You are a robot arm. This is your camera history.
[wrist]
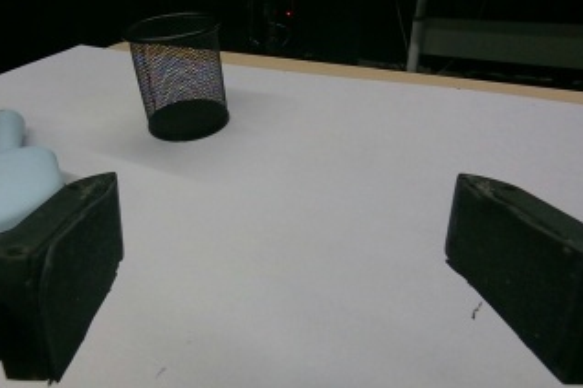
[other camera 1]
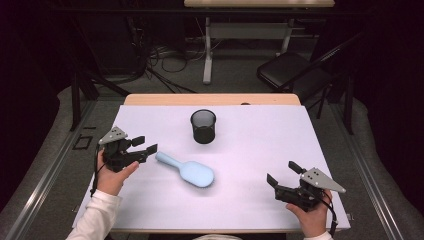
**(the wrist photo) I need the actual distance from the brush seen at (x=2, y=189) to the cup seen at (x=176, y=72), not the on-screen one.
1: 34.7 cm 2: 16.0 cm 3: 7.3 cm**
2: 16.0 cm

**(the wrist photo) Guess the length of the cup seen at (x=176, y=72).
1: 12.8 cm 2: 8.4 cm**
1: 12.8 cm

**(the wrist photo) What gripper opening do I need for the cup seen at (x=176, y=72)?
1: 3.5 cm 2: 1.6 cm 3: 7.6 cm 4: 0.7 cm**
3: 7.6 cm

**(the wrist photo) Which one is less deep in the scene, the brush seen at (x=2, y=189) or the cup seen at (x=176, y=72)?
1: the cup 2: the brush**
2: the brush

